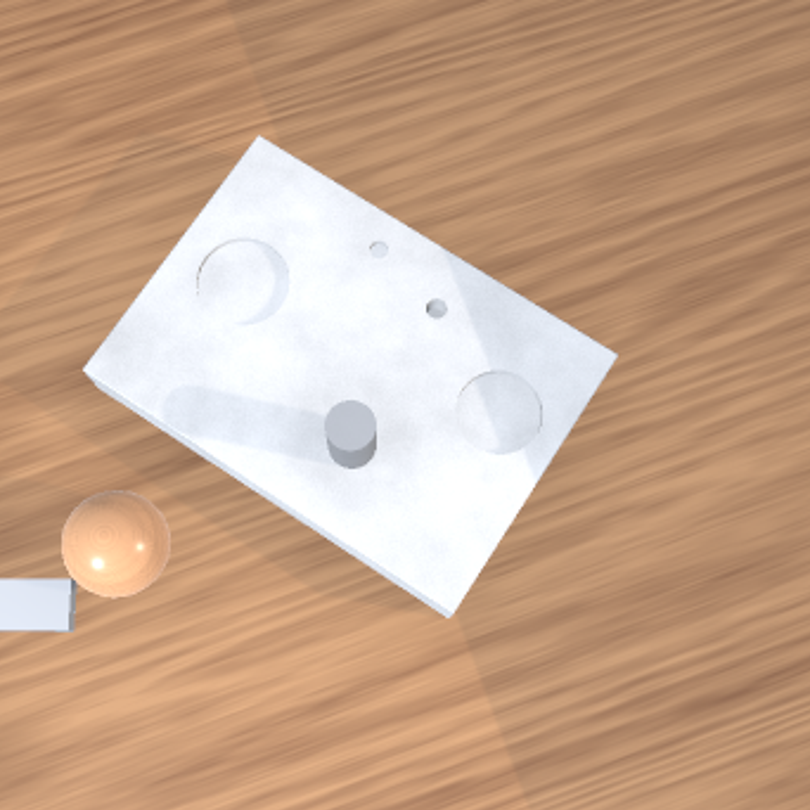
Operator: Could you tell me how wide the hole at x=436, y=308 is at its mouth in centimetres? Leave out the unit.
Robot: 0.9
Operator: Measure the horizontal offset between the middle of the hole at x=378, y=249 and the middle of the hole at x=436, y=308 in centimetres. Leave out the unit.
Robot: 3.6
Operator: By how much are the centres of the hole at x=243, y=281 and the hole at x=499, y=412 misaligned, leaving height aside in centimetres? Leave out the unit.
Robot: 12.0
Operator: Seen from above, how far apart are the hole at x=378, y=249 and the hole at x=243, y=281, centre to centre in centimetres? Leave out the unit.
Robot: 5.8
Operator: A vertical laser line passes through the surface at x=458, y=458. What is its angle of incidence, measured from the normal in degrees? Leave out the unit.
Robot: 1
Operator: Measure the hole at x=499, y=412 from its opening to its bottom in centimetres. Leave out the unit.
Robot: 0.4
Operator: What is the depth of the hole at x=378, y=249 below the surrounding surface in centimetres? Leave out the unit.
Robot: 0.3
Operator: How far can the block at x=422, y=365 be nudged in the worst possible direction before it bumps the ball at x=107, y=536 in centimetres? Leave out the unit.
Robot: 2.9
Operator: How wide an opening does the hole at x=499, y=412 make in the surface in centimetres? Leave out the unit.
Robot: 3.5
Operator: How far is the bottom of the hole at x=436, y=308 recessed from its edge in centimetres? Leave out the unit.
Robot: 1.2
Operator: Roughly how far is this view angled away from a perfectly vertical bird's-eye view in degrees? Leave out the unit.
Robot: 15
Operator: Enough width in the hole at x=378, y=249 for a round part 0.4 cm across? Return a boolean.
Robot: true
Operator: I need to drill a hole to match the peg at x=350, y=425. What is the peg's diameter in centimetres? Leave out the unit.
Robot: 2.0
